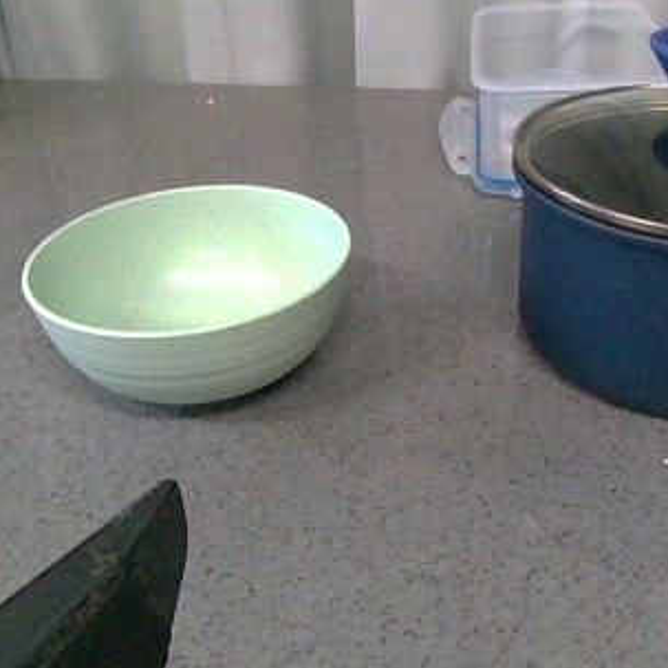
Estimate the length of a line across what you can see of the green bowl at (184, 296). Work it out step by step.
Actual span ≈ 12.3 cm
Edge pixels: (25, 294), (342, 294)
Apparent span = 342 − 25 = 317 px
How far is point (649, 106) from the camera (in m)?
0.417
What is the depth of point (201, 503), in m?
0.318
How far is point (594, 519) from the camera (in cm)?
31.1
